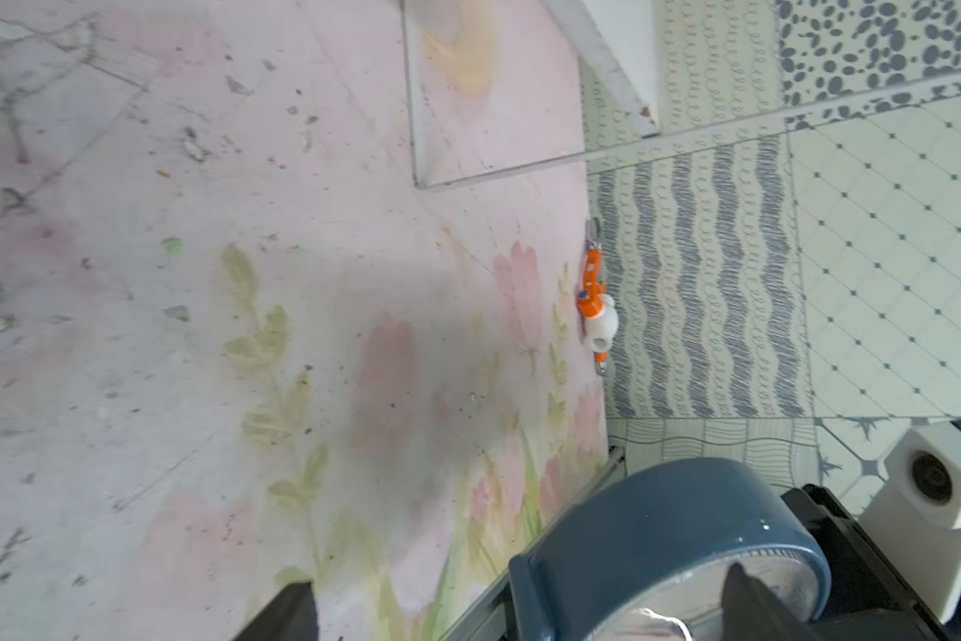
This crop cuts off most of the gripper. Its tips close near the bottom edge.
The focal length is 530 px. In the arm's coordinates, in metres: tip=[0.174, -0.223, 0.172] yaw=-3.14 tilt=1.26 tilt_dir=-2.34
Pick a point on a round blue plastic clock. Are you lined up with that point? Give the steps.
Round blue plastic clock: at (619, 577)
Spot straight below the gripper: (44, 556)
Offset right in the picture ~ 0.094 m
Offset up in the picture ~ -0.009 m
Picture right, in the arm's axes = (cos(yaw), sin(yaw)) = (cos(-3.14), sin(-3.14)) = (-1.000, -0.002)
Picture up, in the arm's axes = (-sin(yaw), cos(yaw)) = (0.002, -1.000)
Move = offset right * picture right + offset up * picture up = 0.094 * (-1.000, -0.002) + (-0.009) * (0.002, -1.000) = (-0.094, 0.009) m
Target = tip + move = (0.174, -0.223) + (-0.094, 0.009) = (0.080, -0.214) m
Distance to move = sqrt((-0.094)**2 + 0.009**2) = 0.094 m
Lined up (within 0.02 m)? 0.094 >= 0.02, so no
